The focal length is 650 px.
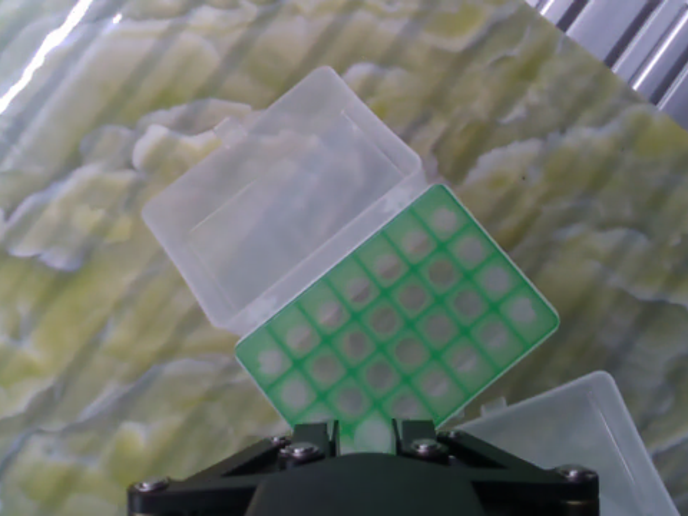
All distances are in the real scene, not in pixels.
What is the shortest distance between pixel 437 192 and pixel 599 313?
0.634ft

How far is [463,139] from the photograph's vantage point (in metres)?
0.42

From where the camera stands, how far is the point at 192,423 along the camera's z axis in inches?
16.61

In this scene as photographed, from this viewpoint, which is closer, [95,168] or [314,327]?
[314,327]

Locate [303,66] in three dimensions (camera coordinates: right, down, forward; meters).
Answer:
(-0.026, -0.124, 0.421)

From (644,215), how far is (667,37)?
0.12 m

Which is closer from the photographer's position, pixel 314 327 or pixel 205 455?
pixel 314 327

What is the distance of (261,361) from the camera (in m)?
0.29

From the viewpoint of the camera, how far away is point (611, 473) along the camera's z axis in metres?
0.41

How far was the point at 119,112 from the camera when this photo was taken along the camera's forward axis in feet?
1.38

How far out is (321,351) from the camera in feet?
0.95

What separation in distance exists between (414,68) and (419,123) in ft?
0.12

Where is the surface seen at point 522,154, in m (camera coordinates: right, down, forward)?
(0.118, -0.069, 0.423)

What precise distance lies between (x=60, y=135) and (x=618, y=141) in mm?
362

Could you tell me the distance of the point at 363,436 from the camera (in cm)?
28.5

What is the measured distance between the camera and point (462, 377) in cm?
28.6

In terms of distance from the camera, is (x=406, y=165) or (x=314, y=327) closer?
(x=314, y=327)

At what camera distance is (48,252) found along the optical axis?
16.54 inches

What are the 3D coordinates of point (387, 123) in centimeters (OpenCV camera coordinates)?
(2.9, -8.8, 42.1)

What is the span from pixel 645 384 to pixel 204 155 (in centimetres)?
32.7

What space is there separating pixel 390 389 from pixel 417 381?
0.01 metres
